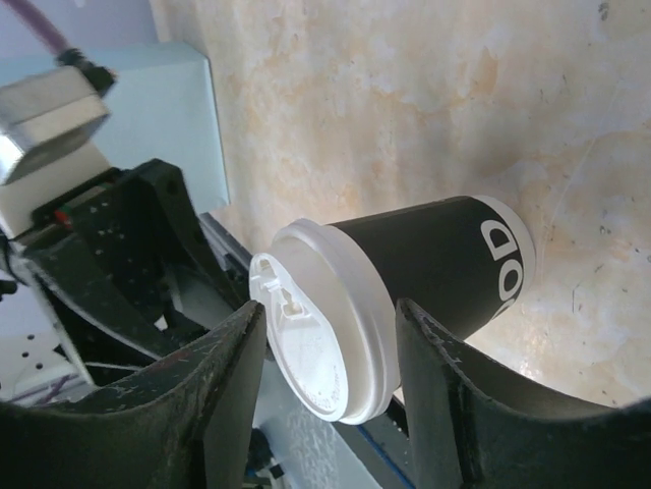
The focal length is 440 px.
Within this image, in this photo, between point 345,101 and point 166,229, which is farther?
point 345,101

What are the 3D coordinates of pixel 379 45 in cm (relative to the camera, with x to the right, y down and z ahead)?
(3.3, -12.0, 26.4)

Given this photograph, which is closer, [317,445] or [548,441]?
[548,441]

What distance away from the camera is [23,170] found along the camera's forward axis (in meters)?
0.18

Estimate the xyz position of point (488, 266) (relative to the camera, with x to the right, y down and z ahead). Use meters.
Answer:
(0.073, 0.010, 0.194)

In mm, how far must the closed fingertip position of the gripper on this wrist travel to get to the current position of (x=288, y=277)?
27

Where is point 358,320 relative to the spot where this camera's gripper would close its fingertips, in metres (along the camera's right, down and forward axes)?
(0.010, 0.005, 0.007)

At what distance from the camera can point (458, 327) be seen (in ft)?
0.62

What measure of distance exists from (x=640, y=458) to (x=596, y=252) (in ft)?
0.58

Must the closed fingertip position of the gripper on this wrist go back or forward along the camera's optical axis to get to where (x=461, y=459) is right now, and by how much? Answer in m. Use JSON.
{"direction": "back", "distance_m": 0.079}

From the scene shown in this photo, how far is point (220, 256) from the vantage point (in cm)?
80.8

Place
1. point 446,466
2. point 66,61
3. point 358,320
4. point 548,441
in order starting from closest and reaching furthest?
point 548,441 < point 446,466 < point 358,320 < point 66,61

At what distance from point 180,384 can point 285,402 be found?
693 mm

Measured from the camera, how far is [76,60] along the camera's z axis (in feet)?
0.60

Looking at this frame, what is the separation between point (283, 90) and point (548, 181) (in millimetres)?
266

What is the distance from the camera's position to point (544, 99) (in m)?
0.18

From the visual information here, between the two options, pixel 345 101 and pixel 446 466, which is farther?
pixel 345 101

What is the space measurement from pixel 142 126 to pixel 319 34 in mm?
316

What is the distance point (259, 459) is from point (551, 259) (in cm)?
94.4

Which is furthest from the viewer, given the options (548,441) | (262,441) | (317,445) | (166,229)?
(262,441)

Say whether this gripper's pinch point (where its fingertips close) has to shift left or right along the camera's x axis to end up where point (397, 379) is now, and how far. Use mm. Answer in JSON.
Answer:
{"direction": "right", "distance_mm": 26}

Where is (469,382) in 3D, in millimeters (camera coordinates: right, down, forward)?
(26, 25, 79)

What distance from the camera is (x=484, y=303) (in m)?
0.20

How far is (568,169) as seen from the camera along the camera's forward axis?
18.4cm

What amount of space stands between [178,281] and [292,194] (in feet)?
0.70

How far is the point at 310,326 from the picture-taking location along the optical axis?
0.18m

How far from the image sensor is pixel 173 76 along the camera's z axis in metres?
0.53
